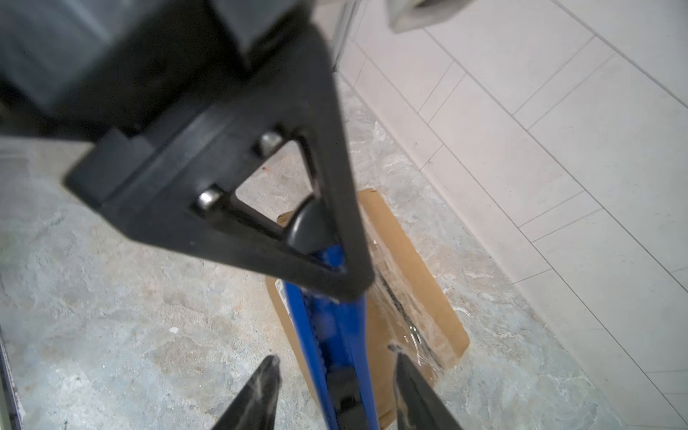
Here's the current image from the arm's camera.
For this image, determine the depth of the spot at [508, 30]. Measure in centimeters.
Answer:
42.0 centimeters.
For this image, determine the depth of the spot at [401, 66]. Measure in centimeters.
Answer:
58.8 centimeters.
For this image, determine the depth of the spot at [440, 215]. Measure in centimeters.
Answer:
55.6 centimeters.
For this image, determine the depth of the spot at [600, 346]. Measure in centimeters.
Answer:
47.2 centimeters.
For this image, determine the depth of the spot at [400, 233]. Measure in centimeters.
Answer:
26.4 centimeters.
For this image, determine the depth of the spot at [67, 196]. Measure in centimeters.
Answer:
31.7 centimeters.
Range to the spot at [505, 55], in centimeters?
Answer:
43.6 centimeters.
